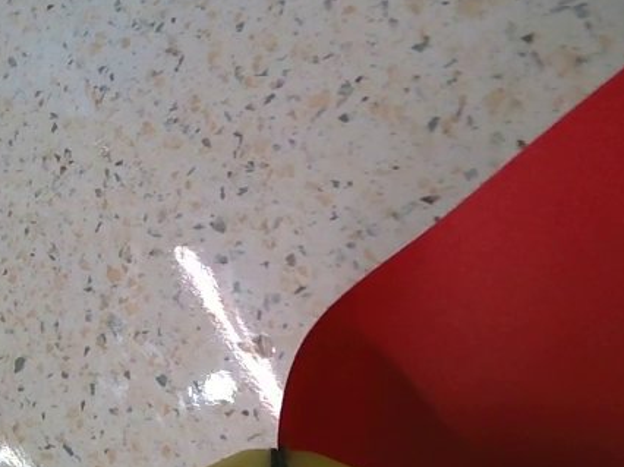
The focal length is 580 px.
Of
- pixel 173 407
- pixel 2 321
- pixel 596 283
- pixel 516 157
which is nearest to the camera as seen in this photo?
pixel 596 283

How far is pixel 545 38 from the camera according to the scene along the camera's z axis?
0.113 metres

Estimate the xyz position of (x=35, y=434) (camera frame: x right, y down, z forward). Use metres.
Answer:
(-0.075, 0.054, 0.147)

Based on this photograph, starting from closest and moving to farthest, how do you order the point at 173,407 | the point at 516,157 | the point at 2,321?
the point at 516,157, the point at 173,407, the point at 2,321

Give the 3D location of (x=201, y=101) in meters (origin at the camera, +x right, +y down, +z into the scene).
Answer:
(-0.027, -0.032, 0.141)

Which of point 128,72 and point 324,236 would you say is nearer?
point 324,236

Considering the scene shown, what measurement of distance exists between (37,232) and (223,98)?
67mm

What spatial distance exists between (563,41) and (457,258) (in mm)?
48

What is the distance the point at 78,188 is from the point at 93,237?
1.5 cm

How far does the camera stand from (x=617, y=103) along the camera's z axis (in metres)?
0.098

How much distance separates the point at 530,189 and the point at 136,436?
0.342 feet

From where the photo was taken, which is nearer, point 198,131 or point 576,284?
point 576,284

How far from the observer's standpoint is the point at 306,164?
128 mm

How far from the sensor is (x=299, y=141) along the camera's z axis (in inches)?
5.10

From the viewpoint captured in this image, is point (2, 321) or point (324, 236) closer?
point (324, 236)

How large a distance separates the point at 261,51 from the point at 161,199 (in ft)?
0.140

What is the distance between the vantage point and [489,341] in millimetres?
89

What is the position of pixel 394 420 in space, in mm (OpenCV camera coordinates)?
(13, 31, 93)

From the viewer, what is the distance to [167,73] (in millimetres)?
146

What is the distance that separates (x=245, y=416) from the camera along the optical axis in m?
0.125

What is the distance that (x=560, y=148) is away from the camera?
3.87 inches

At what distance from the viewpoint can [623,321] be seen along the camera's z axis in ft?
0.279

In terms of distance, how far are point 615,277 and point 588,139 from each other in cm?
2.4
